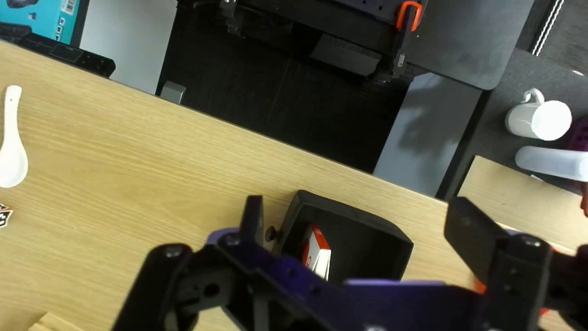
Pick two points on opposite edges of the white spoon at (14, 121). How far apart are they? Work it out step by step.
Actual size ~ 13.7 cm
Endpoints: (14, 85), (14, 185)
Size in the image = 185 - 85 = 100 px
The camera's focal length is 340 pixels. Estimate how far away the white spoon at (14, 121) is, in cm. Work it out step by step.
Depth = focal length * actual size / size in the image = 340 * 13.7 / 100 = 46.6 cm
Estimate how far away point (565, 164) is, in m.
0.615
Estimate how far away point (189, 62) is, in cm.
122.8
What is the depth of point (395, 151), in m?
1.123
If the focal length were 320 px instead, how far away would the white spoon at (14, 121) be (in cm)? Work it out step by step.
Depth = focal length * actual size / size in the image = 320 * 13.7 / 100 = 43.8 cm
